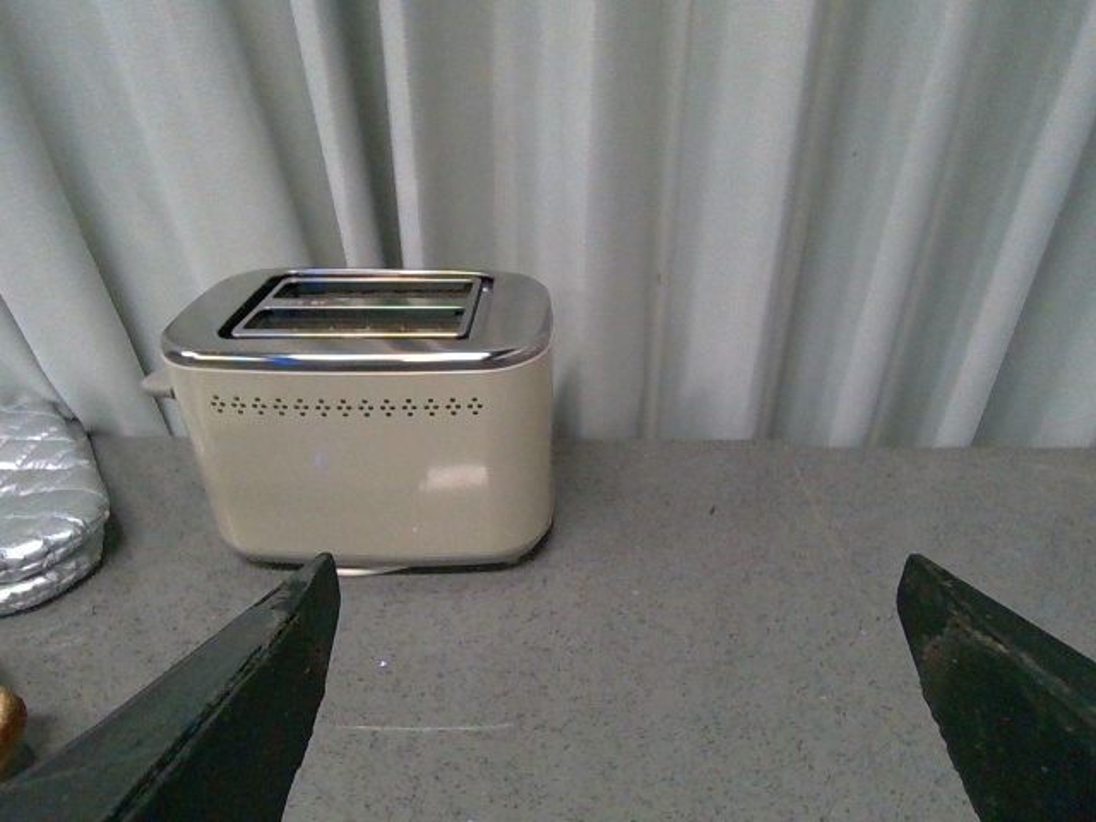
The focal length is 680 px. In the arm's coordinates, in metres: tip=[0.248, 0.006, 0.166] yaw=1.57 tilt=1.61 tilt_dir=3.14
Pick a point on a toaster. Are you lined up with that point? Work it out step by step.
Toaster: at (369, 430)
Spot straight below the gripper: below the picture
Gap right in the picture: about -0.124 m
Gap up in the picture: about 0.293 m
Picture right, in the arm's axes = (cos(yaw), sin(yaw)) = (cos(1.57), sin(1.57)) = (0.001, 1.000)
Picture up, in the arm's axes = (-sin(yaw), cos(yaw)) = (-1.000, 0.001)
Move = gap right * picture right + gap up * picture up = -0.124 * (0.001, 1.000) + 0.293 * (-1.000, 0.001) = (-0.293, -0.124) m
New position = tip + move = (0.248, 0.006) + (-0.293, -0.124) = (-0.045, -0.118) m
Distance to move = sqrt((-0.293)^2 + (-0.124)^2) = 0.318 m
Lined up (within 0.02 m)? 0.318 >= 0.02, so no
